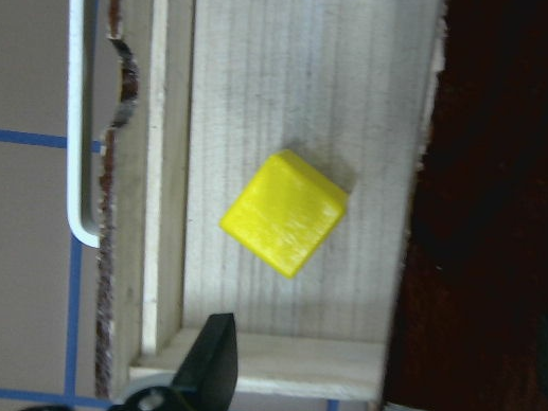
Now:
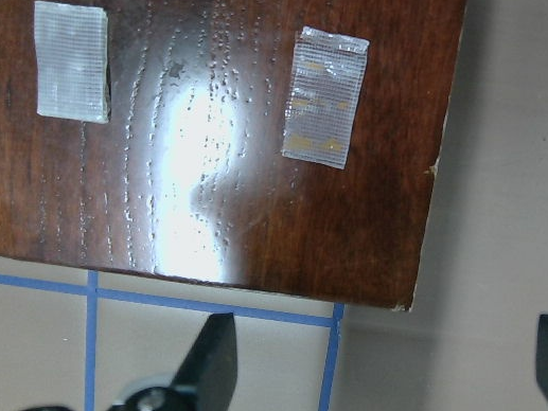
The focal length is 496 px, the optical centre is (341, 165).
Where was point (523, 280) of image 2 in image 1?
out of view
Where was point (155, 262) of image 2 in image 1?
out of view
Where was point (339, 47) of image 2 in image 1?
out of view
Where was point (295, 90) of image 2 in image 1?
out of view
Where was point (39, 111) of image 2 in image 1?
out of view
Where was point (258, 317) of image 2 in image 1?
out of view
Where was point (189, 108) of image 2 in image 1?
out of view
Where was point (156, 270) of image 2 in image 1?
out of view
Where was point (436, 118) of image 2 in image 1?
out of view
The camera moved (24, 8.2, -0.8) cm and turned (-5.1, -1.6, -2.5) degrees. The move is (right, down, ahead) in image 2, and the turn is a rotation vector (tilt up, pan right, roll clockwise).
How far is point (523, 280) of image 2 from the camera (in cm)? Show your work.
In image 1: out of view, so can't triangulate
Depth ≈ 46.8 cm
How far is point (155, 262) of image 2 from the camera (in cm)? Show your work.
In image 1: out of view, so can't triangulate
Depth ≈ 24.6 cm
